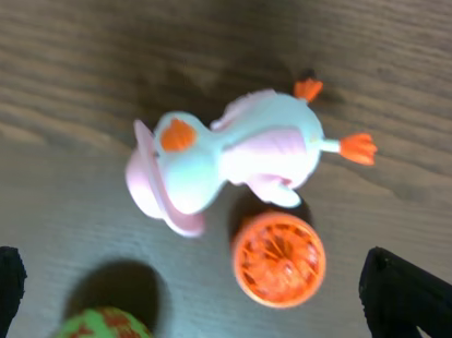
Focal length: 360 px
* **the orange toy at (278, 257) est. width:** 0.051 m.
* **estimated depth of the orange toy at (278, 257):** 0.197 m.
